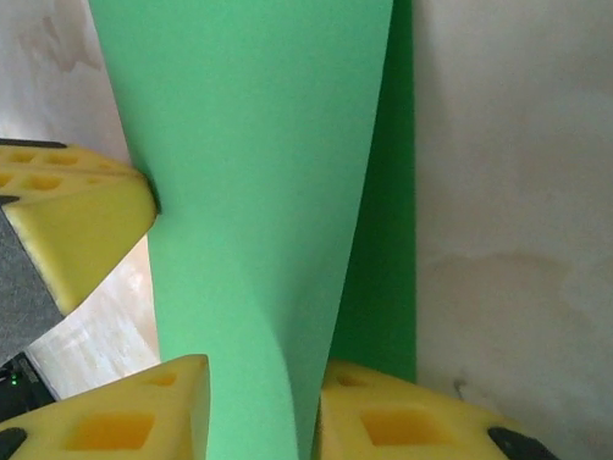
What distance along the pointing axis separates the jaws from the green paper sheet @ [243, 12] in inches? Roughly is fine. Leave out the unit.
1
